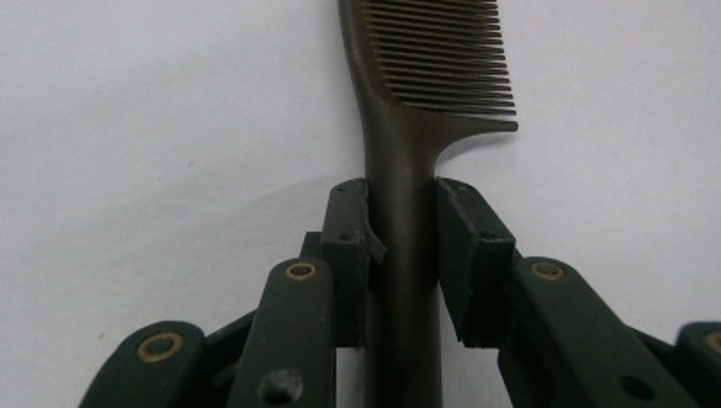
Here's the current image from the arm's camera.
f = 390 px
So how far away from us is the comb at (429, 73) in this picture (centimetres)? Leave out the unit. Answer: 10.0
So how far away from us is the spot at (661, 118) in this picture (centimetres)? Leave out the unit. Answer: 12.1
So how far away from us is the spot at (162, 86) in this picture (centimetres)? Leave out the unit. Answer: 12.3
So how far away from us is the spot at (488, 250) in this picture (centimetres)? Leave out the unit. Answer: 6.9
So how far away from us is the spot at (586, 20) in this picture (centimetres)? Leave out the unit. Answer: 12.9
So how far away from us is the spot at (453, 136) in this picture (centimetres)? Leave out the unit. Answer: 10.0
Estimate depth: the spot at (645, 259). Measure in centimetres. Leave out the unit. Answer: 11.2
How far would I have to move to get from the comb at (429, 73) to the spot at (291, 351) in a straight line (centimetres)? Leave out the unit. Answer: 7.7
